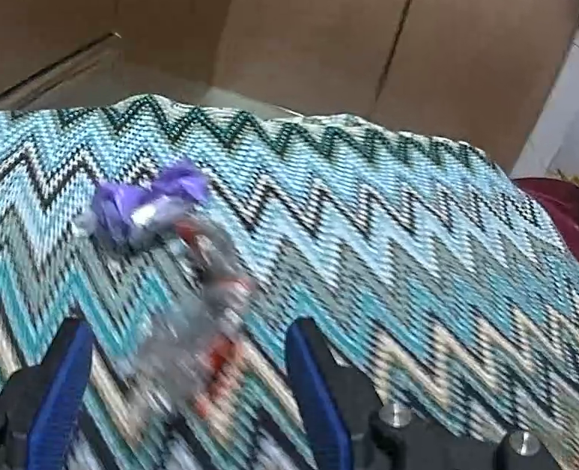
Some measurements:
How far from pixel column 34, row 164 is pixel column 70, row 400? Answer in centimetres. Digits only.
23.8
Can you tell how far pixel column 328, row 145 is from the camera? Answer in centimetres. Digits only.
39.6
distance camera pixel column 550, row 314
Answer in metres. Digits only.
0.322
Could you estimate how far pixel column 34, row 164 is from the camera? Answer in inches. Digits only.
10.7
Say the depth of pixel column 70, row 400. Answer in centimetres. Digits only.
8.7
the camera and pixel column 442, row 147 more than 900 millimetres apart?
No.
